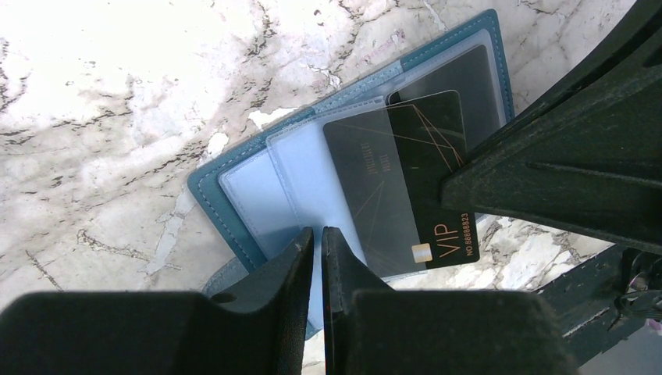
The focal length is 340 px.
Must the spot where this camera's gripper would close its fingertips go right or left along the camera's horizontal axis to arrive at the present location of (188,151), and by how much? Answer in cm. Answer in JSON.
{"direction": "left", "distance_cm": 4.8}

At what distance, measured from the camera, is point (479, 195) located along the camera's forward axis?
0.451 ft

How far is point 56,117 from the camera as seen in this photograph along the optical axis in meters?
0.108

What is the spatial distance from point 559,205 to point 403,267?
0.237 feet

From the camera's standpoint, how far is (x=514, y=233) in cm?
22.0

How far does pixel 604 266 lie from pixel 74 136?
0.367 metres

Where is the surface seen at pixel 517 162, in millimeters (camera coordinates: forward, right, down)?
(126, 68, -11)

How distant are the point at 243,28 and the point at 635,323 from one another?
0.441 m

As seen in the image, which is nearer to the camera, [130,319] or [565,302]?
[130,319]

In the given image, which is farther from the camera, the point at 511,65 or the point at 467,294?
the point at 511,65

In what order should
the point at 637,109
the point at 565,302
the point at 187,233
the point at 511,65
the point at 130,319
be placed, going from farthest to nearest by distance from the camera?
the point at 565,302 → the point at 511,65 → the point at 187,233 → the point at 637,109 → the point at 130,319

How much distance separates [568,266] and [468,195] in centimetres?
18.3

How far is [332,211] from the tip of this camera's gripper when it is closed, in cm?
1.2

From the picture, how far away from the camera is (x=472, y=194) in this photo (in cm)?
13.8

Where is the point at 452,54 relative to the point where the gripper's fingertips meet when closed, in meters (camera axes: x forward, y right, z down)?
(0.007, 0.062, -0.082)

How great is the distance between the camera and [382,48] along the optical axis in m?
0.144

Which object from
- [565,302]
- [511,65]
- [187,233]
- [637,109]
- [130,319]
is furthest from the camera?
[565,302]

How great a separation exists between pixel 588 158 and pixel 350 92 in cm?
9.1

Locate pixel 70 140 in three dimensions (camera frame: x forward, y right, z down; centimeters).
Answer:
(11.1, -8.8, -1.7)

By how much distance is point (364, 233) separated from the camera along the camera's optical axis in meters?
0.161

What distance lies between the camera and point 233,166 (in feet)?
0.436

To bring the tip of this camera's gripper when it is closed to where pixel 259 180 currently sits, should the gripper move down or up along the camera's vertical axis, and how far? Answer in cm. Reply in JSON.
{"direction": "up", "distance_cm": 2.3}

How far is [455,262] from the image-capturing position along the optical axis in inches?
6.38

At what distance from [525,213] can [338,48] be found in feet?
0.327

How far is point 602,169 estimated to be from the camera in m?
0.114

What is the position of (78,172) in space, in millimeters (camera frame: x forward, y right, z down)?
(115, -88, -7)

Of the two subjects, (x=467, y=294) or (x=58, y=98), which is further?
(x=58, y=98)
